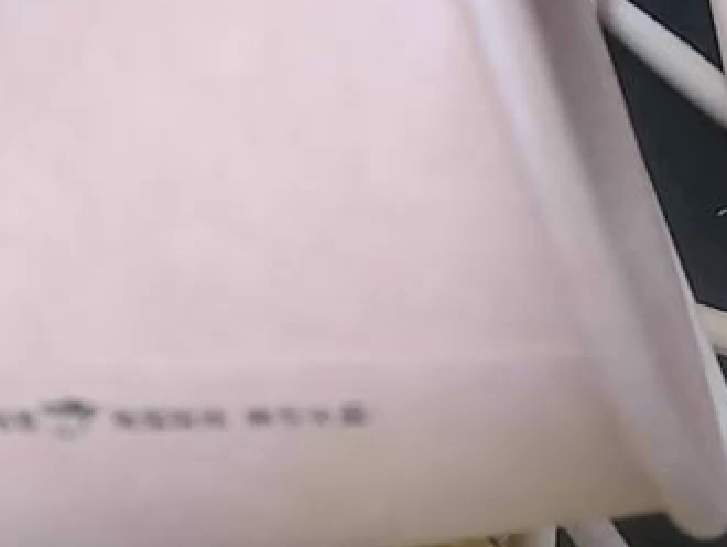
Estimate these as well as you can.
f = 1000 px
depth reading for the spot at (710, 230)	13.9 centimetres
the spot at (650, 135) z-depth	14.3 centimetres
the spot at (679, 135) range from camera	14.3 centimetres
